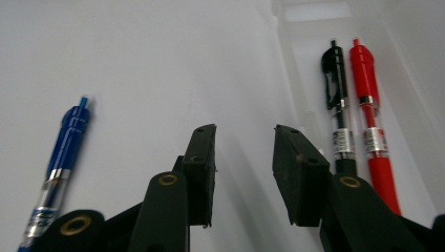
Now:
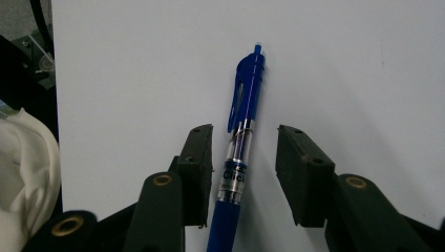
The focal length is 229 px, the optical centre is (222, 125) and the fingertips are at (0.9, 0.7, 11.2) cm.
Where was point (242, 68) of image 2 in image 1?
[65, 120]
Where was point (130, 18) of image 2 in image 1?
out of view
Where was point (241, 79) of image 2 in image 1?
[62, 131]
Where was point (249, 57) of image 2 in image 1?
[72, 109]
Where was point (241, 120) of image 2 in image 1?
[55, 170]
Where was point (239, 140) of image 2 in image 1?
[49, 188]
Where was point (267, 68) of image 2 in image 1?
[94, 116]
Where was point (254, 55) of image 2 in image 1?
[77, 107]
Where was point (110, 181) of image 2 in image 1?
out of view
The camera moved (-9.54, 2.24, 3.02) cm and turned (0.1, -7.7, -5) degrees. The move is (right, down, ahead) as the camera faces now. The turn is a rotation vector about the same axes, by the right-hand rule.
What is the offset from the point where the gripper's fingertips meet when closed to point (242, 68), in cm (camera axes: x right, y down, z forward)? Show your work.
Same point in image 1: (65, 120)
Lens distortion: small
Without the rotation = (65, 120) rotated by (-0.1, 7.7, 5) degrees = (108, 109)
Shift in x = 108 - 242 = -134 px
Pixels from centre = 108 - 222 = -114 px
Depth = (focal length * move right - pixels from centre * move ahead) / shift = (229 * (-9.54) - (-114) * 3.02) / (-134) = (-2184.66 - (-344.28)) / (-134) = -1840.38 / (-134) = 13.7 cm
Right of the camera = (x - centre x) * depth / focal length = (242 - 222) * 13.7 / 229 = 1.2 cm
Down from the camera = (y - centre y) * depth / focal length = (68 - 125) * 13.7 / 229 = -3.4 cm
Offset = (right, down, depth) - fingertips = (1.2, -3.4, 13.7) - (0.9, 0.7, 11.2) = (0.3, -4.1, 2.5) cm
Between the fingers? no
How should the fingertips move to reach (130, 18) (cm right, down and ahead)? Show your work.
Same point in image 1: out of view, so can't triangulate
Estimated depth ~ 17.7 cm
Right of the camera = (x - centre x) * depth / focal length = (130 - 222) * 17.7 / 229 = -7.1 cm
Down from the camera = (y - centre y) * depth / focal length = (18 - 125) * 17.7 / 229 = -8.3 cm
Offset = (right, down, depth) - fingertips = (-7.1, -8.3, 17.7) - (0.9, 0.7, 11.2) = (-8.0, -9.0, 6.5) cm
Between the fingers? no
